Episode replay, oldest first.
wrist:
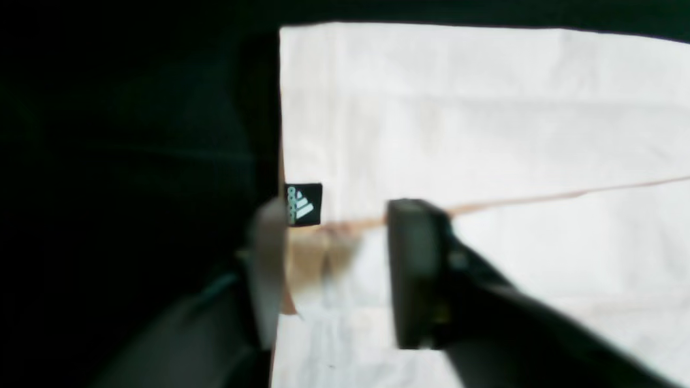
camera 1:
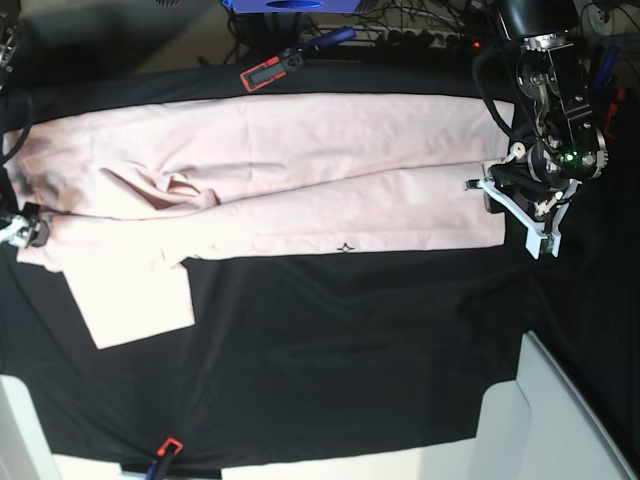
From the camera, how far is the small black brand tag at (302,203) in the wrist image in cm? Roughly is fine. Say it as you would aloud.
fifteen centimetres
